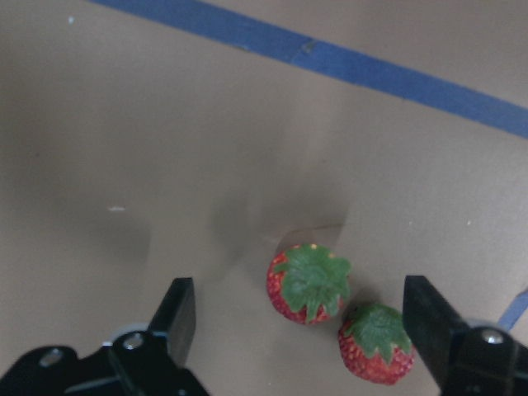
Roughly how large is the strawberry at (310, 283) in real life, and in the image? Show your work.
Actual span ≈ 3.0 cm
Endpoints: (267, 281), (348, 286)
Span in the image = √((348 - 267)² + (286 - 281)²) = 81 px
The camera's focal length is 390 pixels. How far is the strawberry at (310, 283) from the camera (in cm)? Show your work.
Depth = focal length × actual span / span in the image = 390 × 3.0 / 81 = 14.4 cm
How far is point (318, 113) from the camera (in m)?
0.14
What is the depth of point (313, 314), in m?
0.14
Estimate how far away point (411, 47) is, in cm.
12.8
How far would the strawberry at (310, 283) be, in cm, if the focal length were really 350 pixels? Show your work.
Depth = focal length × actual span / span in the image = 350 × 3.0 / 81 = 13.0 cm
